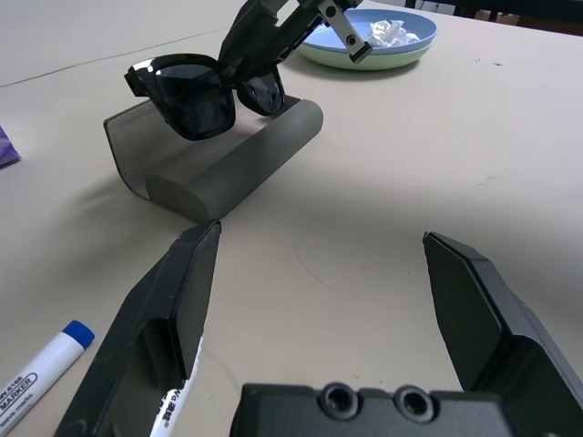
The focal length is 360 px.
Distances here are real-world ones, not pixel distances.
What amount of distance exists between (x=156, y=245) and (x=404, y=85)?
332 mm

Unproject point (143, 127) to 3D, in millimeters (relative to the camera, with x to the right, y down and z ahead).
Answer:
(-105, -68, 254)

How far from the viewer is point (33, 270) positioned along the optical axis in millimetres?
213

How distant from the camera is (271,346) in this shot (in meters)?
0.180

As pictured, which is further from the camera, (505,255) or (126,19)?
(126,19)

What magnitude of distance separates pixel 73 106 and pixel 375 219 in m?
0.330

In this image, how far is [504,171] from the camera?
289mm

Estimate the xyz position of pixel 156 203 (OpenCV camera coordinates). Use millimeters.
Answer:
(-97, -14, 259)

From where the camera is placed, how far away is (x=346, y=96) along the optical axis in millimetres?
387

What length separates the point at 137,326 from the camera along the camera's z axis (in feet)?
0.258

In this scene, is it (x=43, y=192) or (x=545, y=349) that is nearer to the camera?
(x=545, y=349)

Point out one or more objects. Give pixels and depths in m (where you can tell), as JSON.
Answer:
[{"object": "pale green plate", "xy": [364, 58]}, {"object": "open grey glasses case", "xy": [227, 159]}, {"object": "black sunglasses", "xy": [196, 96], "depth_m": 0.224}]

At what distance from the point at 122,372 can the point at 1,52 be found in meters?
0.585

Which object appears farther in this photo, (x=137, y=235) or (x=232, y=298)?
(x=137, y=235)

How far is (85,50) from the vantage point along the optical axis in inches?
19.01

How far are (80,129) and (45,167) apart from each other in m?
0.060

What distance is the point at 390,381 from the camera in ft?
0.550

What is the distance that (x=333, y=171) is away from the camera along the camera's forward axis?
0.288 metres
